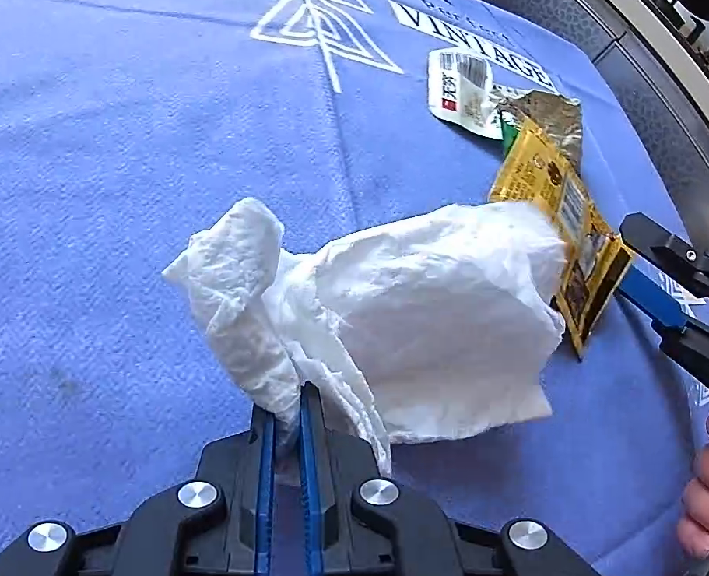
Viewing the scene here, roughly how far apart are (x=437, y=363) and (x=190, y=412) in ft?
0.223

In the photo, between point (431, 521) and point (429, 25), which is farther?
point (429, 25)

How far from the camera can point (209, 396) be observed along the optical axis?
125 mm

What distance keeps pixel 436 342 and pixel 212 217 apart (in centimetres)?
8.0

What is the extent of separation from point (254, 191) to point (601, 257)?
0.170m

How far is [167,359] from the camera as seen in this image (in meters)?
0.124

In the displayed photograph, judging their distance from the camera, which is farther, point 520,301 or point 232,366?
point 520,301

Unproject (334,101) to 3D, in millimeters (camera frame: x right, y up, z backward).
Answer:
(-7, 83, -204)

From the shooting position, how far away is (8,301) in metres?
0.106

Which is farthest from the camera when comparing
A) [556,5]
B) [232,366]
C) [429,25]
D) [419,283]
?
[556,5]

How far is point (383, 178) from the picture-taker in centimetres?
19.7

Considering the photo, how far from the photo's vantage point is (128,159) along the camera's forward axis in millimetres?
142

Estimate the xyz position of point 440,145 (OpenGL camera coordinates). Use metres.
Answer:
(0.044, 0.070, -0.229)

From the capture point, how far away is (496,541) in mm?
70

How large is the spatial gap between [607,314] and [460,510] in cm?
15.8

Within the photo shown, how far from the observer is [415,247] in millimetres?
126

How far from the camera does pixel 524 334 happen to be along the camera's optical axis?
0.133 meters

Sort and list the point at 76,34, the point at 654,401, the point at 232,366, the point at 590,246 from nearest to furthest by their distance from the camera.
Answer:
the point at 232,366, the point at 76,34, the point at 590,246, the point at 654,401

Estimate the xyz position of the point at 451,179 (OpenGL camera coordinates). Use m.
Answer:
(0.046, 0.051, -0.220)

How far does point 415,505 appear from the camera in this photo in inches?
2.91

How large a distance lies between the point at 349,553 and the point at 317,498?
0.041ft

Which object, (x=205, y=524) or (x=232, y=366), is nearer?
(x=205, y=524)

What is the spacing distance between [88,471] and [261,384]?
0.054 meters
